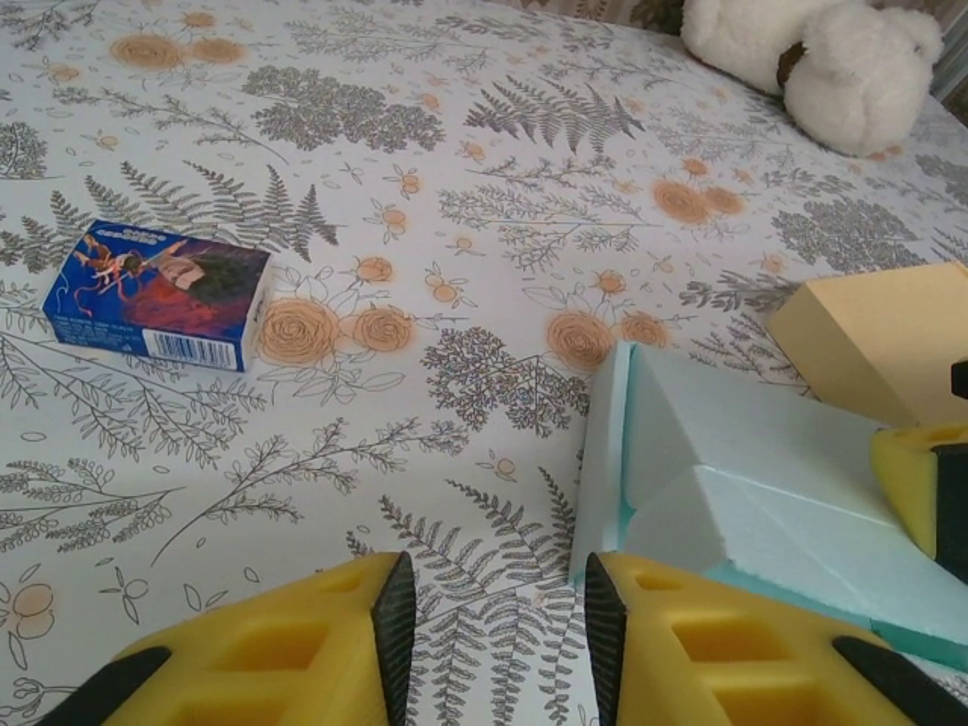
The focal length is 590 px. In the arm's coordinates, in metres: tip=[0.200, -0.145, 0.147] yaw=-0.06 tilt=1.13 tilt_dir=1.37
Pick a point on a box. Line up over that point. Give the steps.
Box: at (136, 291)
Spot straight below the gripper: (388, 705)
Offset right in the picture ≈ -0.118 m
Offset up in the picture ≈ 0.137 m
Picture right, in the arm's axes = (cos(yaw), sin(yaw)) = (cos(-0.06), sin(-0.06)) = (0.998, -0.060)
Picture up, in the arm's axes = (-sin(yaw), cos(yaw)) = (0.060, 0.998)
Move = offset right × picture right + offset up × picture up = -0.118 × (0.998, -0.060) + 0.137 × (0.060, 0.998) = (-0.110, 0.144) m
Goal = tip + move = (0.200, -0.145) + (-0.110, 0.144) = (0.090, -0.001) m
Length of the move = √((-0.110)² + 0.144²) = 0.181 m
Lined up before the move (within 0.02 m)? 0.181 ≥ 0.02, so no
